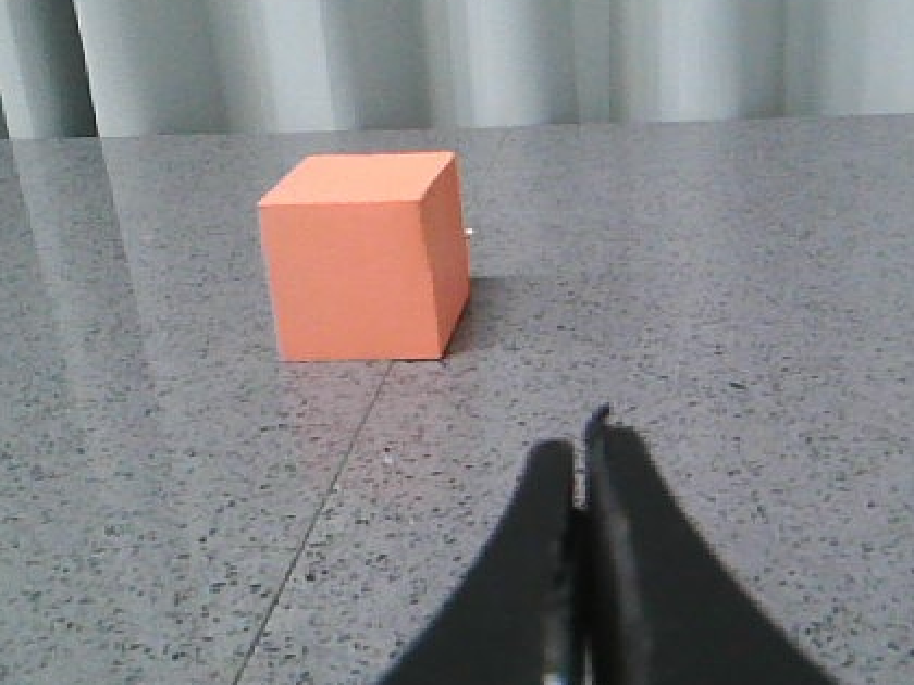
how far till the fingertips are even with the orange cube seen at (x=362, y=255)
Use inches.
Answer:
10.0 inches
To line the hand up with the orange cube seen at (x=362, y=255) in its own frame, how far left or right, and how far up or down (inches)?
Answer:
left by 3.1 inches, down by 2.9 inches
